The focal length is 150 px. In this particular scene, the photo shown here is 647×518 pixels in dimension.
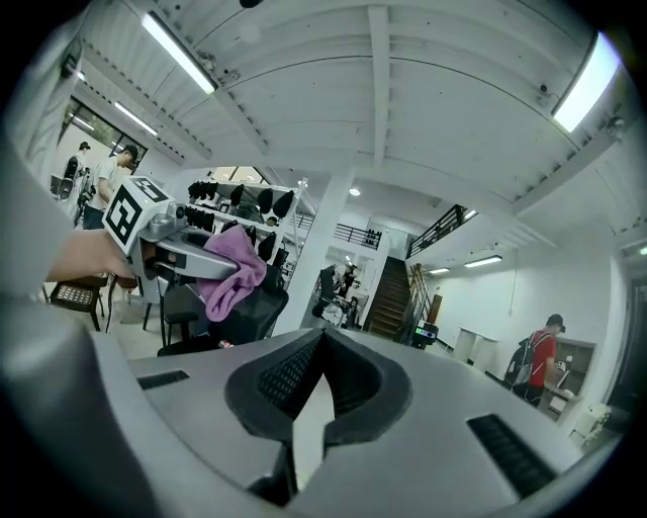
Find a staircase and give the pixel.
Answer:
[389,294]

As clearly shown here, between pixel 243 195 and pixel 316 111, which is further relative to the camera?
pixel 243 195

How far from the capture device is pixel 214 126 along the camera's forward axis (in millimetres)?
2029

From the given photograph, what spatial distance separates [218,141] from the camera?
8.014 ft

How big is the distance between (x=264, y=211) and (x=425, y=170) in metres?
2.013

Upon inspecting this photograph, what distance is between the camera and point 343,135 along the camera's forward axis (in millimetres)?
1670

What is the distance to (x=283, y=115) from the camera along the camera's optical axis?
1584 millimetres

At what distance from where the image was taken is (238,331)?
965 millimetres

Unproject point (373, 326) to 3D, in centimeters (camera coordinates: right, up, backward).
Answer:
(119.3, -173.9, -338.0)

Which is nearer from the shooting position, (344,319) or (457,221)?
(344,319)

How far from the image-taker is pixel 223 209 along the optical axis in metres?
1.808

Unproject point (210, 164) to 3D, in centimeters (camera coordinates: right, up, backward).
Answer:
(-309.6, 244.9, -330.6)

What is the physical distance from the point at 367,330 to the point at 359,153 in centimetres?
346.4

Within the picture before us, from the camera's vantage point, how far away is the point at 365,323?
3.305 metres

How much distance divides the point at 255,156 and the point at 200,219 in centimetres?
173.8

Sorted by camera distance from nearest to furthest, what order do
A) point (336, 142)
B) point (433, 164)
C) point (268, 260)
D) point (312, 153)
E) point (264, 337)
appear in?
1. point (264, 337)
2. point (268, 260)
3. point (433, 164)
4. point (336, 142)
5. point (312, 153)

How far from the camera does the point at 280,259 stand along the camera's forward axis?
4.453 feet

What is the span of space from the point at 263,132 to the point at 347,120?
139.1 cm
